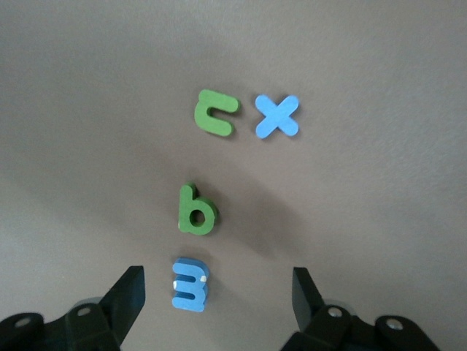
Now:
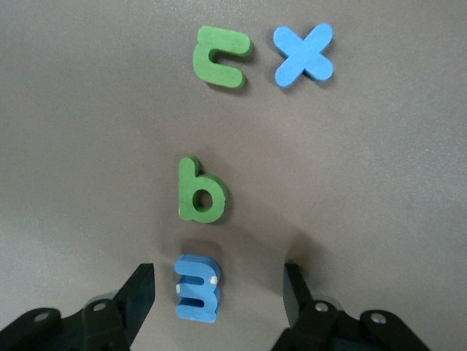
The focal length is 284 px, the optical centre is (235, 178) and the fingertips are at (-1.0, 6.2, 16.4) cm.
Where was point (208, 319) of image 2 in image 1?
[197, 309]
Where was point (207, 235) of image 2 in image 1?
[200, 243]
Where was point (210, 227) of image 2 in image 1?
[202, 238]
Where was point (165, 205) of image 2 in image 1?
[167, 219]
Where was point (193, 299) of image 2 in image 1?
[186, 293]
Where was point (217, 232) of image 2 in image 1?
[208, 241]
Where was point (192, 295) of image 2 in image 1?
[185, 289]
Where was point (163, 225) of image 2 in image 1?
[165, 234]
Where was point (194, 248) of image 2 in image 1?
[189, 253]
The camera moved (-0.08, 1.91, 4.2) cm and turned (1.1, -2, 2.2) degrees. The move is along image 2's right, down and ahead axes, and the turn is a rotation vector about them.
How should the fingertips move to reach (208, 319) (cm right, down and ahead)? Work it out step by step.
Same point in image 1: (197, 309)
Lens distortion: small
With the camera's turn undone = (197, 309) rotated by (-1.1, 2, -2.2) degrees = (212, 316)
Disparity in x = 212 − 208 = 4 px, too small to triangulate
Estimated depth ≈ 15.7 cm
Right of the camera = (x − centre x) × depth ÷ focal length = (208 − 235) × 15.7 ÷ 284 = -1.5 cm
Down from the camera = (y − centre y) × depth ÷ focal length = (319 − 178) × 15.7 ÷ 284 = 7.8 cm
Offset = (right, down, depth) − fingertips = (-1.5, 7.8, 15.7) − (-1.0, 6.2, 16.4) = (-0.5, 1.6, -0.7) cm
Would the fingertips close on that exact spot? maybe
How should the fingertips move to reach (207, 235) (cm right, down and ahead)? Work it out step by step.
Same point in image 1: (200, 243)
Lens distortion: small
With the camera's turn undone = (200, 243) rotated by (-1.1, 2, -2.2) degrees = (213, 250)
Disparity in y = 250 − 235 = 15 px
Pixels from centre = 250 − 178 = 72 px
Depth = (focal length × move down − pixels from centre × move ahead) ÷ disparity = (284 × 1.91 − 72 × 4.2) ÷ 15 = (542.44 − 302.4) ÷ 15 = 240.04 ÷ 15 = 16.0 cm
Right of the camera = (x − centre x) × depth ÷ focal length = (207 − 235) × 16.0 ÷ 284 = -1.6 cm
Down from the camera = (y − centre y) × depth ÷ focal length = (235 − 178) × 16.0 ÷ 284 = 3.2 cm
Offset = (right, down, depth) − fingertips = (-1.6, 3.2, 16.0) − (-1.0, 6.2, 16.4) = (-0.6, -3.0, -0.4) cm
Would the fingertips close on that exact spot? no
